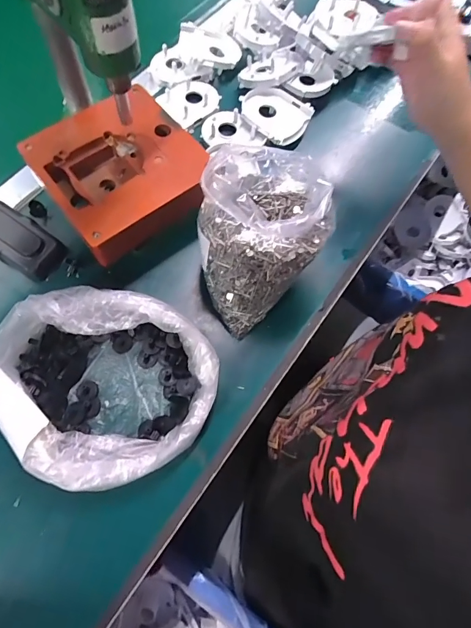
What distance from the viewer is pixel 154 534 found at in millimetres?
351

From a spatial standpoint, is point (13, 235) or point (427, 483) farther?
point (13, 235)

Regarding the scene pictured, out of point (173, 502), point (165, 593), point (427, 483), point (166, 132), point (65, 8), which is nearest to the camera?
point (427, 483)

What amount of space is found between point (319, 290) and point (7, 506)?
1.188ft

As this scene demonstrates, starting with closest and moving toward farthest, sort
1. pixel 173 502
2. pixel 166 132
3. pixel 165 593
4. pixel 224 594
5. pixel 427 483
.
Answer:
pixel 427 483 → pixel 173 502 → pixel 166 132 → pixel 224 594 → pixel 165 593

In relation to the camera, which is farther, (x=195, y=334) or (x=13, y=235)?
(x=13, y=235)

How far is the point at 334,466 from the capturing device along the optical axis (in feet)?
0.778

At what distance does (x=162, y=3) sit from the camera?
1.030 m

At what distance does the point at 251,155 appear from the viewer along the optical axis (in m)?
0.338

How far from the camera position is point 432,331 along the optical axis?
0.863ft

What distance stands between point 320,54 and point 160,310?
0.388 metres

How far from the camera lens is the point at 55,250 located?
1.355ft

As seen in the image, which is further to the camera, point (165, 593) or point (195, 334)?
point (165, 593)

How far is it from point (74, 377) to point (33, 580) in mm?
164

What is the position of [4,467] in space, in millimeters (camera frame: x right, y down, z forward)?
(-206, 136, 351)

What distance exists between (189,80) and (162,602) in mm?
718

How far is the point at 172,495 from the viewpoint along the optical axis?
1.178 ft

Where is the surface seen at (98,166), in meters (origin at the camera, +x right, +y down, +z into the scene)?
(-0.153, -0.164, 0.423)

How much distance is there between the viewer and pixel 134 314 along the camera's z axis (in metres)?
0.360

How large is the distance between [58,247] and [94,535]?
0.916 feet

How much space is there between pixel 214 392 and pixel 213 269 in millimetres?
112

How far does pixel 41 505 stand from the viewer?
13.65 inches

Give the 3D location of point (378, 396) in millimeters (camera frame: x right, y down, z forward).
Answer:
(90, 52, 257)
